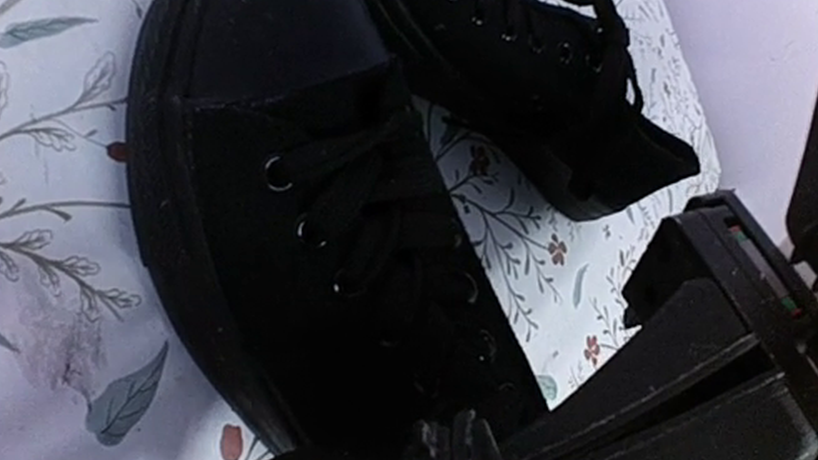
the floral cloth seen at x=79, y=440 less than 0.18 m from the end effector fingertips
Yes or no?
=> Yes.
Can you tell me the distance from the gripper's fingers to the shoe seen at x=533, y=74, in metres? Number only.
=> 0.163
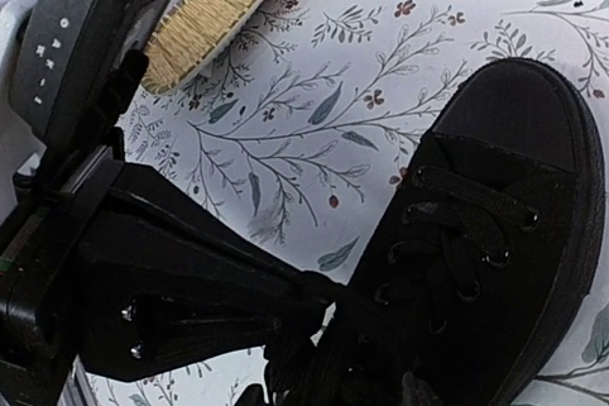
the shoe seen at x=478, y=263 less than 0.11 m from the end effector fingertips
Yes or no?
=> Yes.
